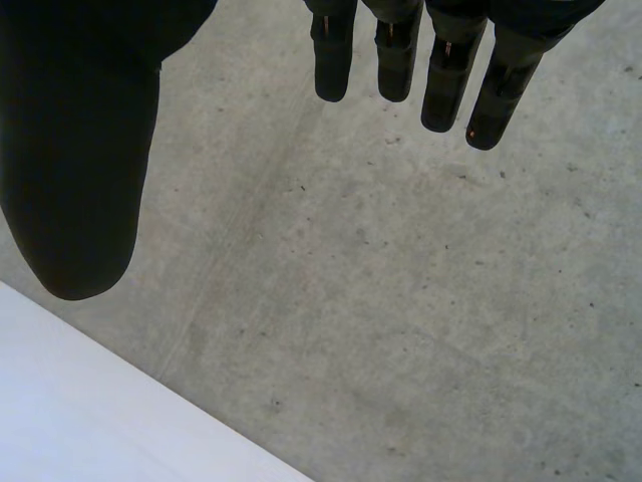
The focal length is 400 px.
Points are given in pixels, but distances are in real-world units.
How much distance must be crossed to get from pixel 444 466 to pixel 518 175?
1.591 feet

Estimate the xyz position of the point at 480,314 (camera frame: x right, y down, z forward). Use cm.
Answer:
(26.4, 12.5, 63.7)

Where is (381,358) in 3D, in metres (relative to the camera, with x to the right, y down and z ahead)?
(0.106, 0.200, 0.653)

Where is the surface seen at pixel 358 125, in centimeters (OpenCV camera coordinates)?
(7.2, -19.7, 69.2)

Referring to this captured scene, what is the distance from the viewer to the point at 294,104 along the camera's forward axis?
712 millimetres

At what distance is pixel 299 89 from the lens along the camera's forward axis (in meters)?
0.713

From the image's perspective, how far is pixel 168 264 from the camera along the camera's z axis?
72.2 centimetres

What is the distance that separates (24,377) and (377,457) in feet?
1.759

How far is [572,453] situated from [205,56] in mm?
919

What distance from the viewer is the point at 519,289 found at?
2.074 ft

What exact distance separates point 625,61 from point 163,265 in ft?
2.815

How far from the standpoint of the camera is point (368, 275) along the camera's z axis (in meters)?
0.668

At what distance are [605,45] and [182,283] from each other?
824 millimetres

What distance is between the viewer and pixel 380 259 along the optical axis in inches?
26.28

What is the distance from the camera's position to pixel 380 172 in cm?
68.0

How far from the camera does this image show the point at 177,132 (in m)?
0.742

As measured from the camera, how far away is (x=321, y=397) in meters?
0.662

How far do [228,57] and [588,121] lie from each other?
635mm
